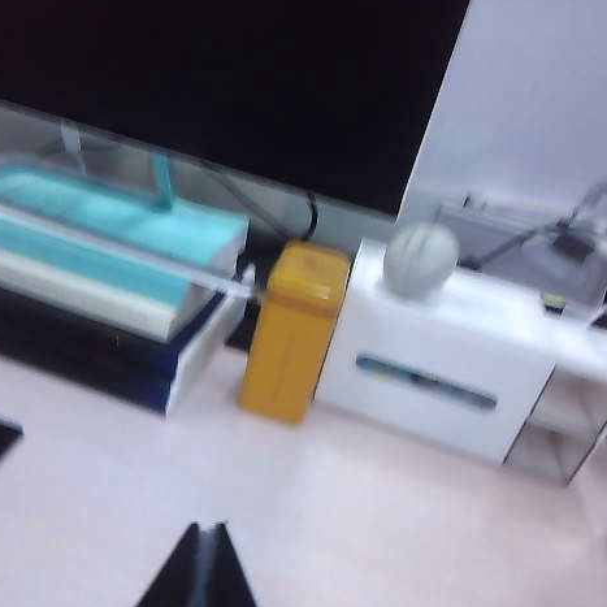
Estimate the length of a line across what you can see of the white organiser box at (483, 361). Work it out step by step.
True size ≈ 16.5 cm
Endpoints: (455, 448), (509, 283)
Apparent size = √((509 − 455)² + (448 − 283)²) = 174 px
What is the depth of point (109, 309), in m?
0.492
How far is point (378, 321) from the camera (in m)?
0.489
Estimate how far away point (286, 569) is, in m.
0.375
